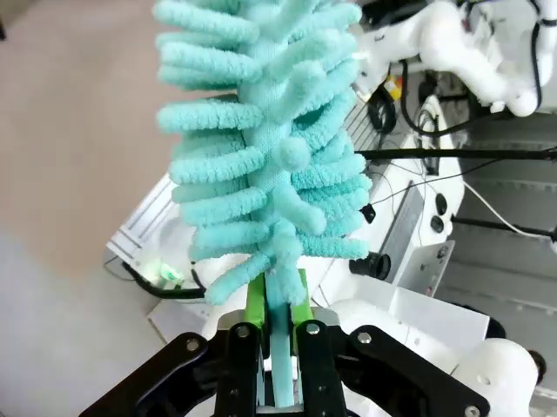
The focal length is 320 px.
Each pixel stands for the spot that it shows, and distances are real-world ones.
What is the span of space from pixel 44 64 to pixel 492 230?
3190 mm

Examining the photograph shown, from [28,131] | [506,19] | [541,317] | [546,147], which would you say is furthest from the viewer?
[546,147]

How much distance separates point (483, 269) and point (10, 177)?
2976mm

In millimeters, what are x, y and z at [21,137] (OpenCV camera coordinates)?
(-408, -120, 366)

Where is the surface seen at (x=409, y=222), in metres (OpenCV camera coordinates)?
(0.474, 0.034, 1.099)

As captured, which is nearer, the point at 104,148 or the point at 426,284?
the point at 104,148

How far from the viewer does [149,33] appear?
0.468 meters

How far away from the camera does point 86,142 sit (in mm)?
438

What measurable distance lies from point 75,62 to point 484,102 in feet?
3.625

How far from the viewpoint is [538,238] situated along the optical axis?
2.107m

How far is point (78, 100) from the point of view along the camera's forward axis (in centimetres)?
41.8

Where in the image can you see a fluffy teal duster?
(260, 148)

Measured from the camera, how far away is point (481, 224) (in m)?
1.283

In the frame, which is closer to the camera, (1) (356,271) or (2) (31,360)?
(1) (356,271)

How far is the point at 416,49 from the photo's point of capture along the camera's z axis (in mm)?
780

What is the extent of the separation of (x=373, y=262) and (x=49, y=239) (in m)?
0.797

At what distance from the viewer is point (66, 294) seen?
1.145 metres

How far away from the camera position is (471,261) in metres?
2.447
